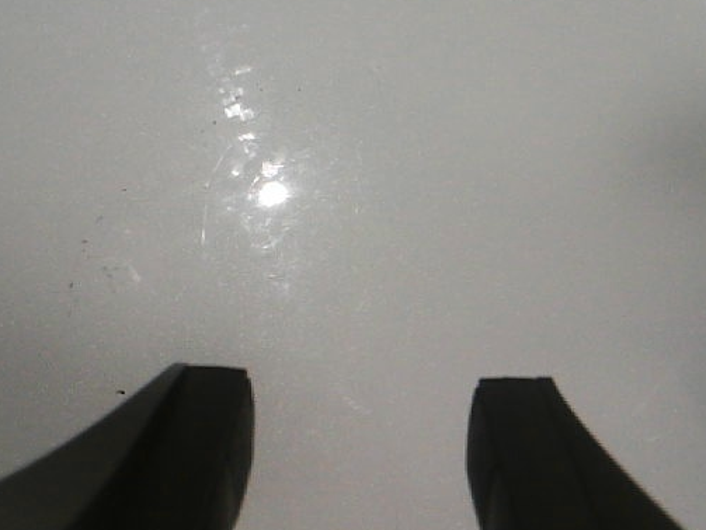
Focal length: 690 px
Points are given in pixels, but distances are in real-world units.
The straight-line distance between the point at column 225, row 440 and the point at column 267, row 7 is thirty-two centimetres.
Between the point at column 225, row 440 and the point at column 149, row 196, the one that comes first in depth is the point at column 225, row 440.
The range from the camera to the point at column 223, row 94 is thirty-four centimetres.
